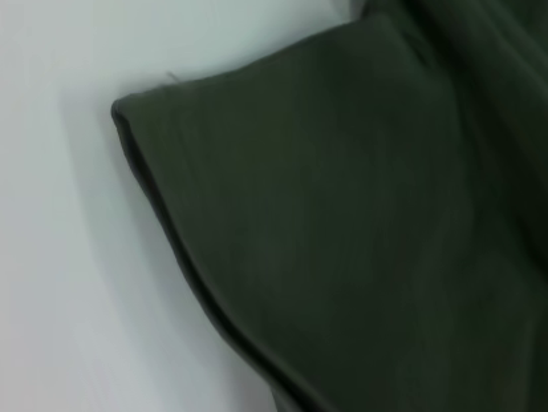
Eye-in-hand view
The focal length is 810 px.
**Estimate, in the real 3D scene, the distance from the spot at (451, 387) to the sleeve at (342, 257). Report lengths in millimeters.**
about 43 mm

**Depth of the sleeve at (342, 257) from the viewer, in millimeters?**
about 208 mm

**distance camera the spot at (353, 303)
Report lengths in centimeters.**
about 21 cm

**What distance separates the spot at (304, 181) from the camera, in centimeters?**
about 21 cm

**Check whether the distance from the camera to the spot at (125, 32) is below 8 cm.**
no

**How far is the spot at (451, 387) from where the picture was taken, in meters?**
about 0.21 m

